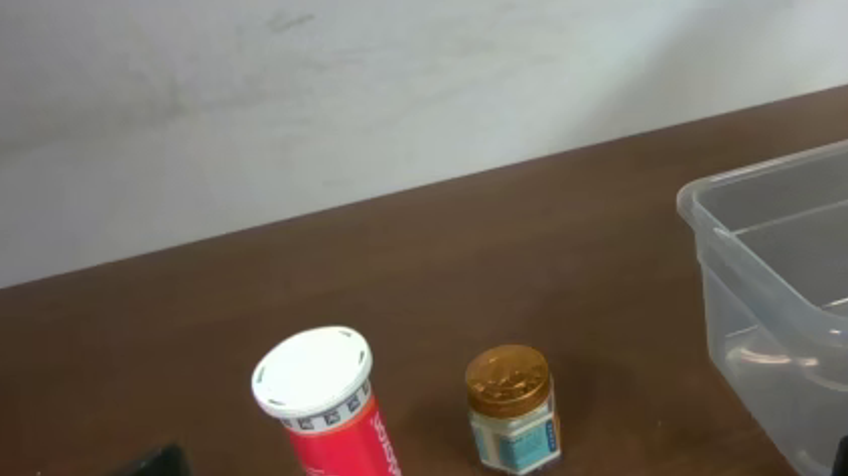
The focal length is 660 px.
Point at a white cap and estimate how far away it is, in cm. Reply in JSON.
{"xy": [317, 366], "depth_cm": 17.8}
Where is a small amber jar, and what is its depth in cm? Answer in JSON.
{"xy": [508, 372], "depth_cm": 29.4}
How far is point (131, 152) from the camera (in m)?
0.557
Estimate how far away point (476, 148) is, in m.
0.624
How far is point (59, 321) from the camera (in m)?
0.515
